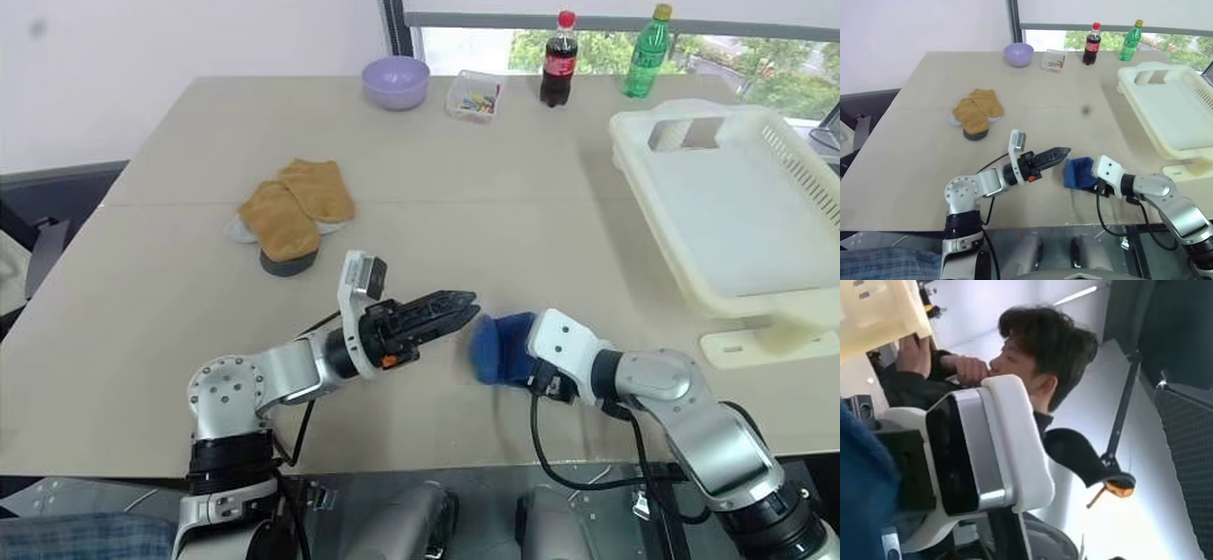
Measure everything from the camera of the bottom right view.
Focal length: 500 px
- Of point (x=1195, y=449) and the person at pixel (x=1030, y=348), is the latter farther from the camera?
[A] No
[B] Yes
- B
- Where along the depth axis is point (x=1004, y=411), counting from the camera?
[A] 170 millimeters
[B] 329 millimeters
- A
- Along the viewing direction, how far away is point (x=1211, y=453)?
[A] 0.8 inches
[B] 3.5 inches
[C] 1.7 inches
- B
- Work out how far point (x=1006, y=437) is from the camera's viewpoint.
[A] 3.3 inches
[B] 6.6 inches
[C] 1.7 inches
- B
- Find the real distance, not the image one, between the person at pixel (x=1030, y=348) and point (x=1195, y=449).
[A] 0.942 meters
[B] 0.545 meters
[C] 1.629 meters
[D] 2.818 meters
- A
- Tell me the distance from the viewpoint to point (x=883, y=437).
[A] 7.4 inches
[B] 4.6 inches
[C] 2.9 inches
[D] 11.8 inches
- A
